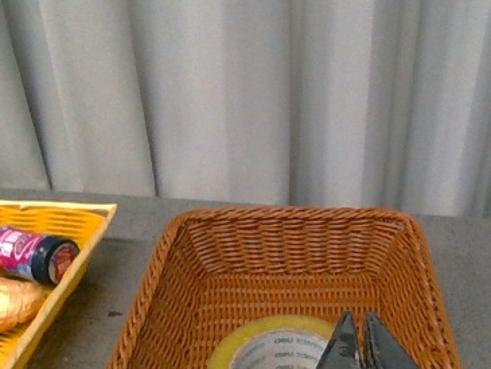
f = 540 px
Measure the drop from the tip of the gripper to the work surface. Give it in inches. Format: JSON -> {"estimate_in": 10.8}
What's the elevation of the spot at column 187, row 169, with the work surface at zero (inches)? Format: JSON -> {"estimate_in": 1.7}
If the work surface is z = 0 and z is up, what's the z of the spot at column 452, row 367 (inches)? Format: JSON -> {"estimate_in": 2.6}
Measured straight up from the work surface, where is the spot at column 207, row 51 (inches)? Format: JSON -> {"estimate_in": 7.7}
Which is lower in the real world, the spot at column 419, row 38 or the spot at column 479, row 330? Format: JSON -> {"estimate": "spot at column 479, row 330"}
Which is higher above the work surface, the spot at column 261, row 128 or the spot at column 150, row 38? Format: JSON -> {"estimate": "spot at column 150, row 38"}
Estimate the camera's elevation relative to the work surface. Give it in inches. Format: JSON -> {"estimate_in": 13.6}
